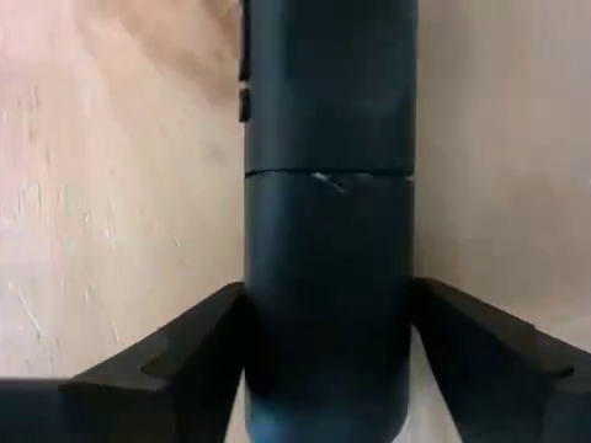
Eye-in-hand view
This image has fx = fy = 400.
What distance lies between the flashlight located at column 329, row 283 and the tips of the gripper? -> roughly 2.7 cm
